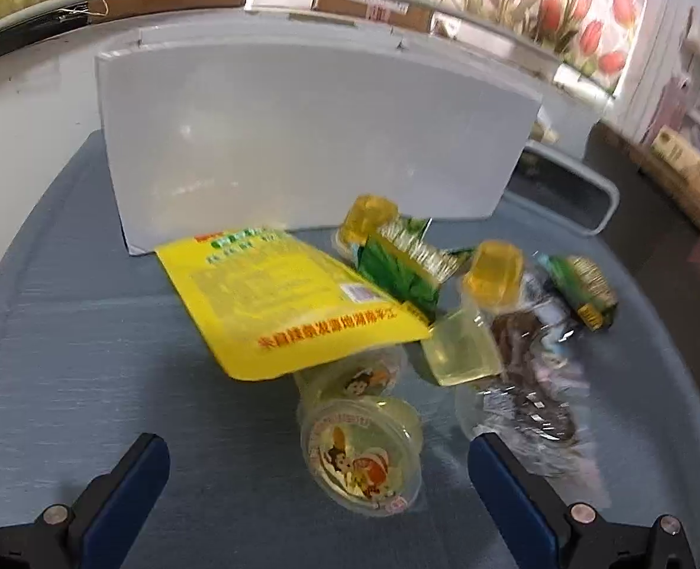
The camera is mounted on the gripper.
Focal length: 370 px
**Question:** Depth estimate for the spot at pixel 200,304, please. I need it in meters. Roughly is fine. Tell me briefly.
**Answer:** Seen from the camera, the spot at pixel 200,304 lies at a depth of 0.13 meters.

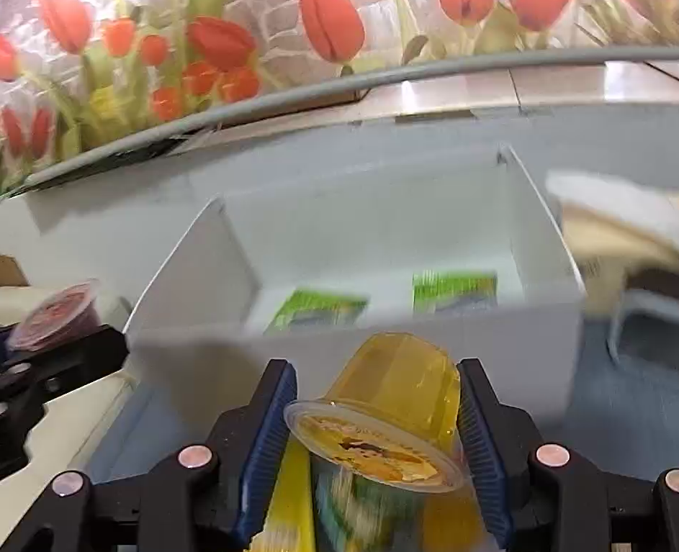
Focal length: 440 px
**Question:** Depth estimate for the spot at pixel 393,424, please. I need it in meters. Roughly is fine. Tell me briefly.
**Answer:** Seen from the camera, the spot at pixel 393,424 lies at a depth of 0.09 meters.

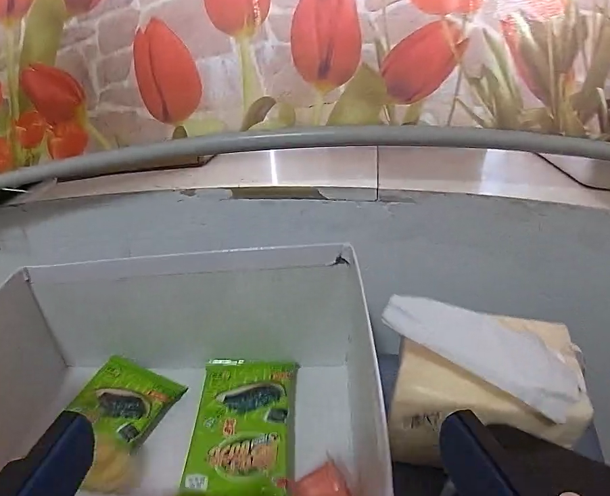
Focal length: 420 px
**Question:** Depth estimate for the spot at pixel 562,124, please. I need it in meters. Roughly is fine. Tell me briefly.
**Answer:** Seen from the camera, the spot at pixel 562,124 lies at a depth of 0.33 meters.

